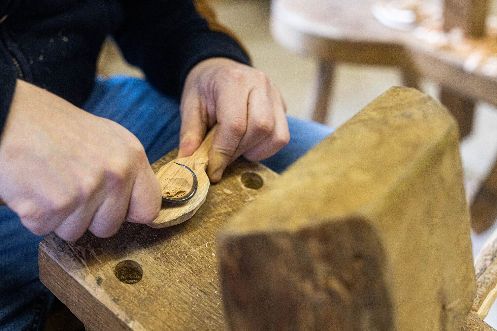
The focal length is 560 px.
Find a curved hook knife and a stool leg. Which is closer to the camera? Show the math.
Curved hook knife: at (189, 193), depth ≈ 55.6 cm
Stool leg: at (320, 93), depth ≈ 139.0 cm
Compare the depths: 55.6 < 139.0
Answer: curved hook knife
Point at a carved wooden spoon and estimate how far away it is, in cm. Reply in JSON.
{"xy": [184, 184], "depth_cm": 56.2}
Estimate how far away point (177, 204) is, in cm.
54.6
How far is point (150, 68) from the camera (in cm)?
81.0
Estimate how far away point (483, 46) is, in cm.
101.9
